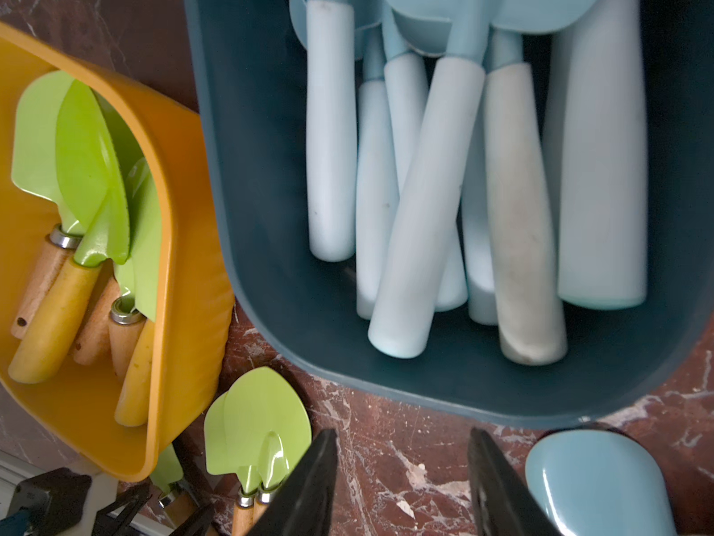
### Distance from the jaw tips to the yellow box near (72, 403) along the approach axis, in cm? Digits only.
9.4

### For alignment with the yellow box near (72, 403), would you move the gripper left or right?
left

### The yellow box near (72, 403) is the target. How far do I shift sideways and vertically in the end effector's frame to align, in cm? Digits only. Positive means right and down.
(-24.8, 9.6)

